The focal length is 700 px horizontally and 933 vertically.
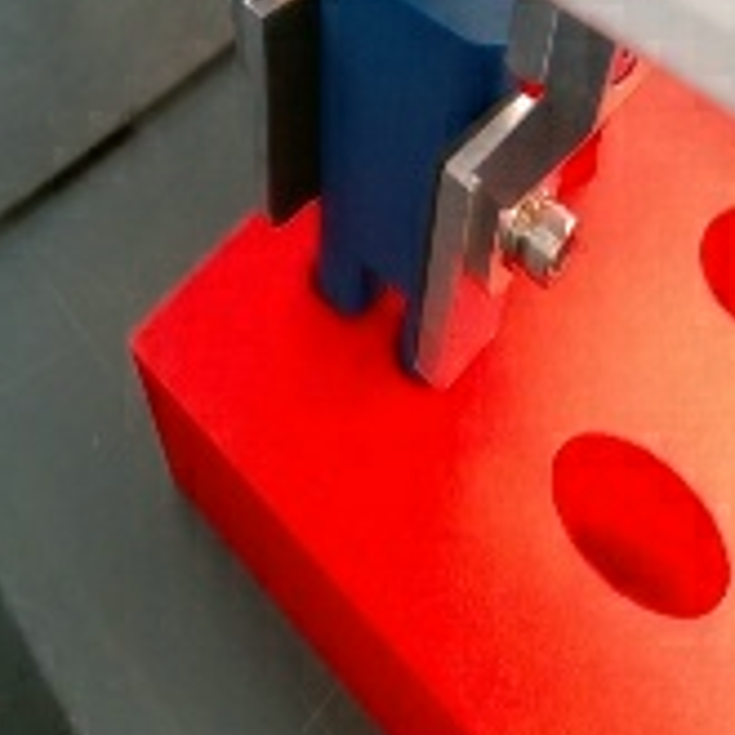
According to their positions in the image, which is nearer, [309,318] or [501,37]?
[501,37]

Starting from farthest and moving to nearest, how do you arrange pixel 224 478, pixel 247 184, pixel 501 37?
1. pixel 247 184
2. pixel 224 478
3. pixel 501 37

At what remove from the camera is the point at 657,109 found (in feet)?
0.678

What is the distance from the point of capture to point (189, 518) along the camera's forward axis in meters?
0.201

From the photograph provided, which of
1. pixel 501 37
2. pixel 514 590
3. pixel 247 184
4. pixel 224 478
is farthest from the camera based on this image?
pixel 247 184

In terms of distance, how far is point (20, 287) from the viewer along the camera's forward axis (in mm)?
243

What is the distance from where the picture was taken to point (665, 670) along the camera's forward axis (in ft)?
0.433

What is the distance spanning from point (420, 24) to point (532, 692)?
91 millimetres

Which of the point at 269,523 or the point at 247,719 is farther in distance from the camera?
the point at 247,719

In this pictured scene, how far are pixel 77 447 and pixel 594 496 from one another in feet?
0.496

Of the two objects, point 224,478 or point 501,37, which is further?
point 224,478

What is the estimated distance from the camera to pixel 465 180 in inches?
4.22

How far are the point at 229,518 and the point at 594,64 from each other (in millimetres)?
121

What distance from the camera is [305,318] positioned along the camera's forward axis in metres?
0.170

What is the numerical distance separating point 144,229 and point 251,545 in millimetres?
120

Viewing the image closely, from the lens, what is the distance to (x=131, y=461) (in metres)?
0.210

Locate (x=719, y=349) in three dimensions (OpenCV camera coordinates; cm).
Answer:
(8.2, -0.3, 16.7)

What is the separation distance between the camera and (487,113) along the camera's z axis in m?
0.114

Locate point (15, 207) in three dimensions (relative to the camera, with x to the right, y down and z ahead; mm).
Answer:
(-134, -46, 258)

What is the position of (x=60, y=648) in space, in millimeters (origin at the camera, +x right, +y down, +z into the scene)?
(-84, 58, 183)

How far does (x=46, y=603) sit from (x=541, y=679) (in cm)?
13.6

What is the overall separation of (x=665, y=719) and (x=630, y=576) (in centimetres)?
4.2

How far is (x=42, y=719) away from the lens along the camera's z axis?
16.5cm
